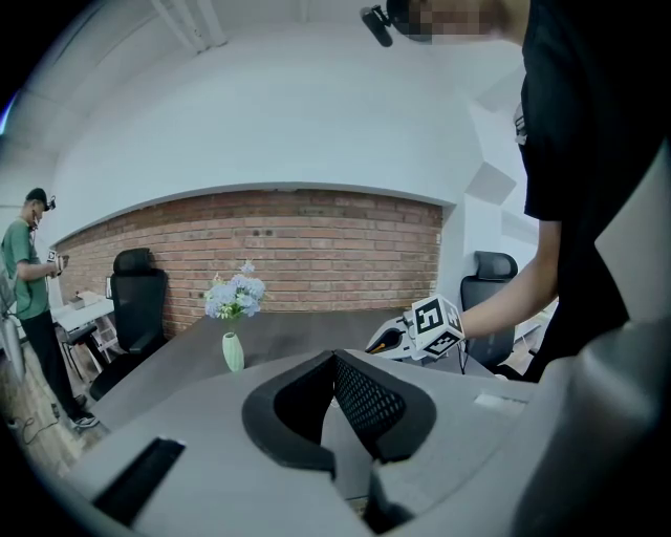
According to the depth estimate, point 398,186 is seven hundred twelve millimetres from the camera.
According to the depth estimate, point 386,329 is three hundred twenty-five millimetres from the camera.
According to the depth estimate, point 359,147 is six hundred sixty-two millimetres from the camera.
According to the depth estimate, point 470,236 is seven hundred forty-eight millimetres from the camera.
